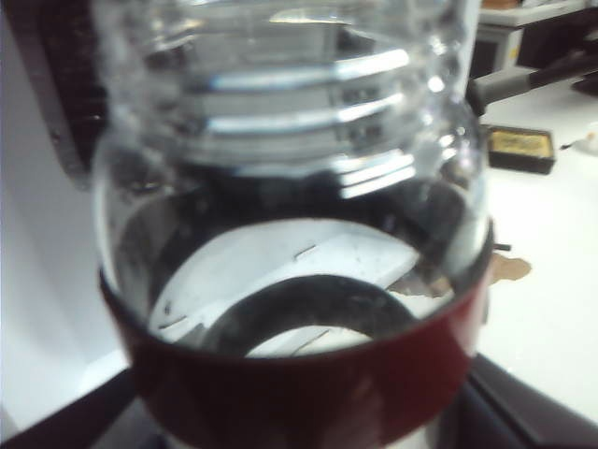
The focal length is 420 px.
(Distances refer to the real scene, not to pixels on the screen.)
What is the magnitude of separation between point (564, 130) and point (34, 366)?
531 mm

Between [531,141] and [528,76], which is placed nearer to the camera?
[531,141]

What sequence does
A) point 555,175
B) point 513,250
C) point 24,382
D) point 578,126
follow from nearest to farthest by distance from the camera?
point 24,382
point 513,250
point 555,175
point 578,126

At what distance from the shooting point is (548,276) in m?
0.290

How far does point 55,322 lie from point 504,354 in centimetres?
23.1

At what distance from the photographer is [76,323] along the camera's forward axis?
20.0 centimetres

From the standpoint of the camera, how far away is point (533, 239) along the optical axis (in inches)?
12.60

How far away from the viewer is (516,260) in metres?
0.304

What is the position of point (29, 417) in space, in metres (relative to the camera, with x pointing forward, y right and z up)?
(0.174, -0.114, -0.079)

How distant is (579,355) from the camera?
0.241 meters

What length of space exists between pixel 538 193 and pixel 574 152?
110 mm

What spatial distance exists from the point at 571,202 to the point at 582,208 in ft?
0.034

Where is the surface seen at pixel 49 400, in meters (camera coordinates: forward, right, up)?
(0.188, -0.114, -0.077)

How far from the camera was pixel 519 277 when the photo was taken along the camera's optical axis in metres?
0.291

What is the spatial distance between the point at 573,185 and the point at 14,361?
420 millimetres

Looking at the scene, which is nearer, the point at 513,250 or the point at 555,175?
the point at 513,250

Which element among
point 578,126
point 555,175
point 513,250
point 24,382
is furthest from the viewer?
point 578,126

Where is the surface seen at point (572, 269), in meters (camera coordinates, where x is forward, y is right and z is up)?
(0.295, 0.183, -0.031)

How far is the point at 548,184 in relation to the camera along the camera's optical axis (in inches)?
15.00

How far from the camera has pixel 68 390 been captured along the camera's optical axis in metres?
0.203

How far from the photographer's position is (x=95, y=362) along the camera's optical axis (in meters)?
0.219

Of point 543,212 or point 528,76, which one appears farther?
point 528,76

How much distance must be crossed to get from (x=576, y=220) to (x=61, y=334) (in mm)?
359
